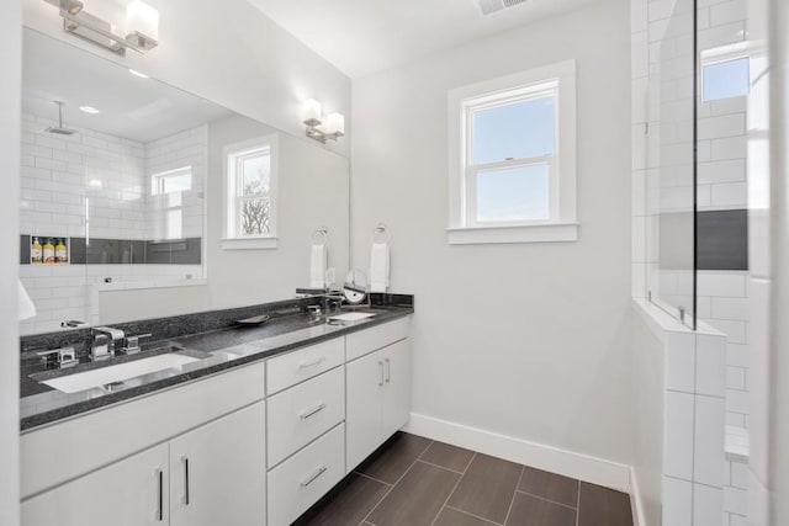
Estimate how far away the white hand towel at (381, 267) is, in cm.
268.0
